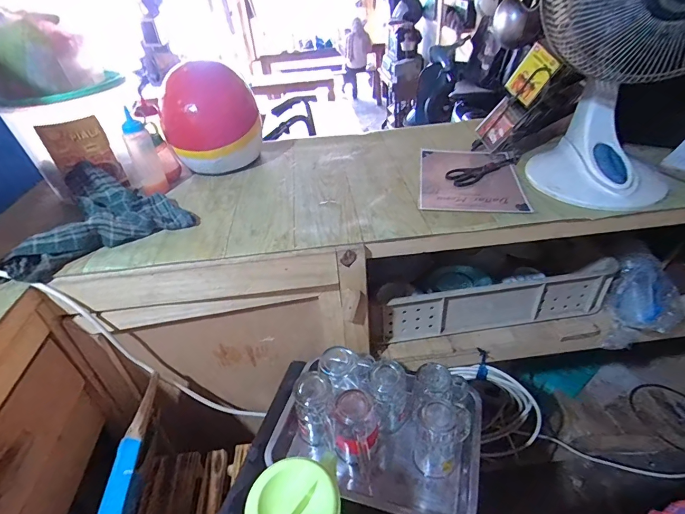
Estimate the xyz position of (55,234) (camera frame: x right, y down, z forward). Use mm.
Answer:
(-524, -42, 708)

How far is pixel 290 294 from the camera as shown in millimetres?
755

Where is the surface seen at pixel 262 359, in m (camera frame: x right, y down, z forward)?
(-0.183, 0.234, 0.890)

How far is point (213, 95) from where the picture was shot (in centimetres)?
91.5

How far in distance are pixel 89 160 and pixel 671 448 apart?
6.036 ft

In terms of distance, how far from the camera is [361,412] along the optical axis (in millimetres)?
664

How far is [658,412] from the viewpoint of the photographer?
131.9 centimetres

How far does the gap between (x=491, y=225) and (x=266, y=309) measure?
0.469m

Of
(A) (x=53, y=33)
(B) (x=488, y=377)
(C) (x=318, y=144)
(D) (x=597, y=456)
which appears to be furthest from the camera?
(D) (x=597, y=456)

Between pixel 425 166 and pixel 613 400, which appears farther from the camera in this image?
pixel 613 400

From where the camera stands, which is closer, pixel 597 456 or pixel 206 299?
pixel 206 299

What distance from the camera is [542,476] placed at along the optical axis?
133.1 cm

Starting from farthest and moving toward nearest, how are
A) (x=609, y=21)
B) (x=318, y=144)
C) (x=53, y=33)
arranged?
1. (x=318, y=144)
2. (x=53, y=33)
3. (x=609, y=21)

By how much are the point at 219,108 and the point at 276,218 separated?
35.8 cm

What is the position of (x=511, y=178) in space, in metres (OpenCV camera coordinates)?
(0.380, -0.177, 0.871)

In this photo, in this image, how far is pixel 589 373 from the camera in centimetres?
143.2

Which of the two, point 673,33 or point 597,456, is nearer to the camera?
point 673,33

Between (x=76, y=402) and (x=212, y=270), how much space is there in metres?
0.406

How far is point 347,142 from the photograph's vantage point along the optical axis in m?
1.091

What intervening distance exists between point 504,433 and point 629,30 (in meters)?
0.973

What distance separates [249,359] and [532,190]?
70.8cm

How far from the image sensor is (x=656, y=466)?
1.271 metres

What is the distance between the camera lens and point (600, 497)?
4.348ft
